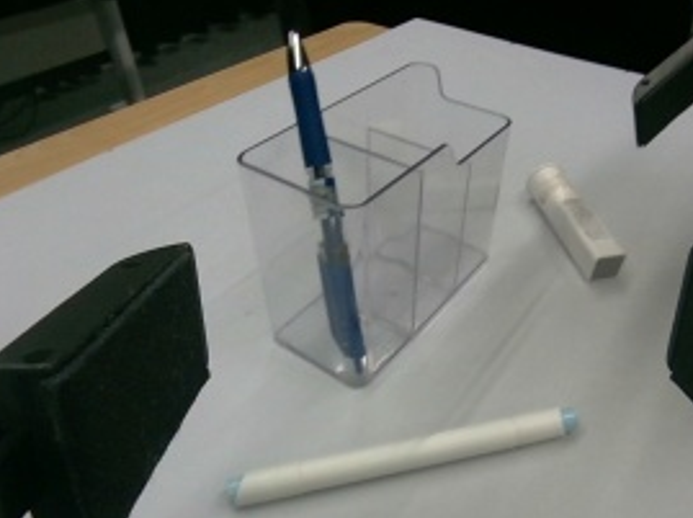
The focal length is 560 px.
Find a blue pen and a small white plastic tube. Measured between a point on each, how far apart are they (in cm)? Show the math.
Blue pen: at (336, 277), depth ≈ 22.2 cm
Small white plastic tube: at (292, 480), depth ≈ 22.0 cm
Difference across the image ≈ 8.2 cm
Depth difference = 22.2 − 22.0 = 0.2 cm
Total distance = √(difference across the image² + depth difference²) = √(8.2² + 0.2²) = 8.2 cm
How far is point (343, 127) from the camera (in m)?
0.264
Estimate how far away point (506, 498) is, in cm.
22.6
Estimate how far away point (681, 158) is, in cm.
42.6
